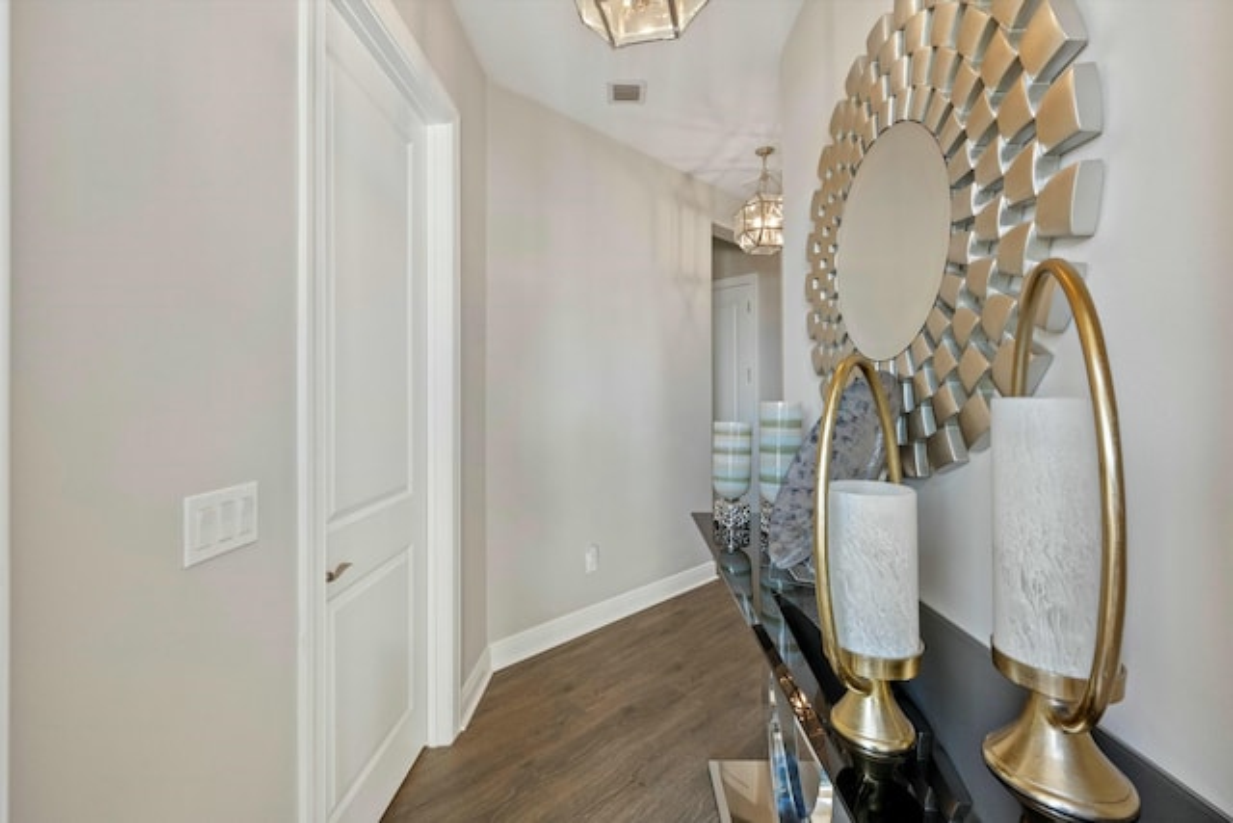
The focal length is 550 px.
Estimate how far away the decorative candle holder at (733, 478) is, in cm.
164.5
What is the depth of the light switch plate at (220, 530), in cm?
93.1
